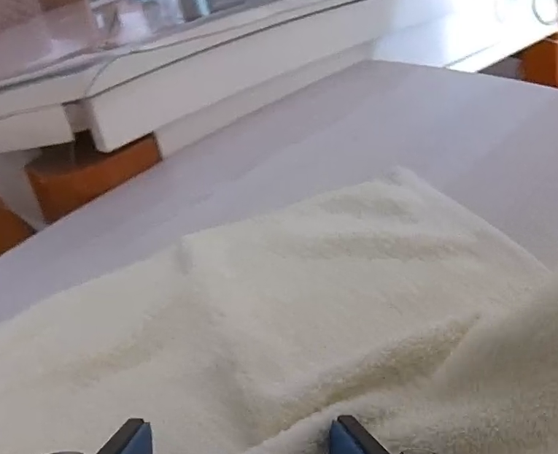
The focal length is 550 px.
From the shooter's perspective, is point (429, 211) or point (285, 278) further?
point (429, 211)

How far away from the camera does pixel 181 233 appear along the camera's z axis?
0.30 metres

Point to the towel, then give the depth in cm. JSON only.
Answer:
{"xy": [273, 293], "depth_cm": 23.0}

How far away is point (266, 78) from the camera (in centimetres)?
43.4

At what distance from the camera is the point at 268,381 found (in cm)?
18.4

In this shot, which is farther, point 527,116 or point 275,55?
point 275,55

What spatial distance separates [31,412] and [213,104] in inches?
11.16

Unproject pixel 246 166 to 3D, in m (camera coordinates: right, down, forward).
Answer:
(-0.021, -0.041, 0.361)

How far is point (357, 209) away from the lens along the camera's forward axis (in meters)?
0.28

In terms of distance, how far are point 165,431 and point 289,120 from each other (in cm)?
29.3

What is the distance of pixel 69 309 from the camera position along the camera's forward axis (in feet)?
0.83

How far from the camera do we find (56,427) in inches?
7.27

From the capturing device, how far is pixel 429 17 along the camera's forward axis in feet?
1.83

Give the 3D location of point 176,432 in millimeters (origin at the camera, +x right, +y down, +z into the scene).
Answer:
(-34, 69, 173)

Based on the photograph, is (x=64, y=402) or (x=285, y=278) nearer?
(x=64, y=402)

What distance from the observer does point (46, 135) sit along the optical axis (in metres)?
0.35

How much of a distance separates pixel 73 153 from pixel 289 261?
0.22 metres

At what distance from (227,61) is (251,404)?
11.40 inches
